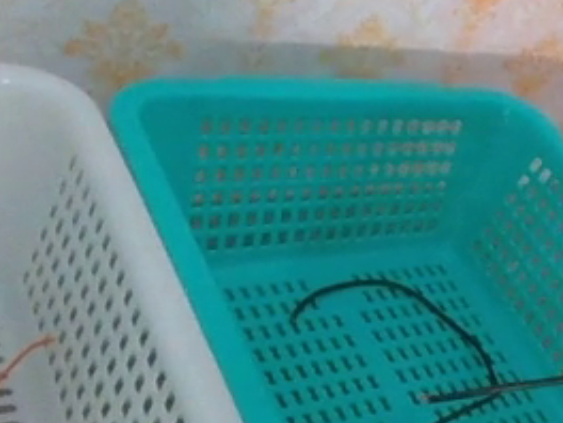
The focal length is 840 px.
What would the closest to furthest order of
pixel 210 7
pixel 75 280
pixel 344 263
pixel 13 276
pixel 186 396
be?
1. pixel 186 396
2. pixel 75 280
3. pixel 13 276
4. pixel 210 7
5. pixel 344 263

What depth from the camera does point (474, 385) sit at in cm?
45.9

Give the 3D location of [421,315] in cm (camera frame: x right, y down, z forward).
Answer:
(8.3, 6.2, 49.3)

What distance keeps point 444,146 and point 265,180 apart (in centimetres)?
11.8

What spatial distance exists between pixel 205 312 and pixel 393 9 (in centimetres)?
26.5

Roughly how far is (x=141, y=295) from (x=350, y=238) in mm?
212

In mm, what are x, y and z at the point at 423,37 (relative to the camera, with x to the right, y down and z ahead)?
(89, -108, 528)

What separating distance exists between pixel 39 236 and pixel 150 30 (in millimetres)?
123

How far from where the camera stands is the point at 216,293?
0.33 m

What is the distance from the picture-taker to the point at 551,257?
0.48 m

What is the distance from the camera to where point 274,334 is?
17.92 inches

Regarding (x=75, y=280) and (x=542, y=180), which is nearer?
(x=75, y=280)

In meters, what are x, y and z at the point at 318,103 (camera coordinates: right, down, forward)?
(0.021, -0.057, 0.461)

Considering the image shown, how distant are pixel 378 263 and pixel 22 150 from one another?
0.710 ft

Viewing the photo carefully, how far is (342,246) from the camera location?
1.684 feet

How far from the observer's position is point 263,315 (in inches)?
18.29

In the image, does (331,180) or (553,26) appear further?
(553,26)

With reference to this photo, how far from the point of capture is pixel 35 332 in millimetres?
407

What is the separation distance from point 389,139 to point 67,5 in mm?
182

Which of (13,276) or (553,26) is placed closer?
(13,276)

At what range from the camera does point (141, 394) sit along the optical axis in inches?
12.55

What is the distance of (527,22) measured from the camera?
552 mm

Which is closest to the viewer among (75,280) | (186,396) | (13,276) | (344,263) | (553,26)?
(186,396)
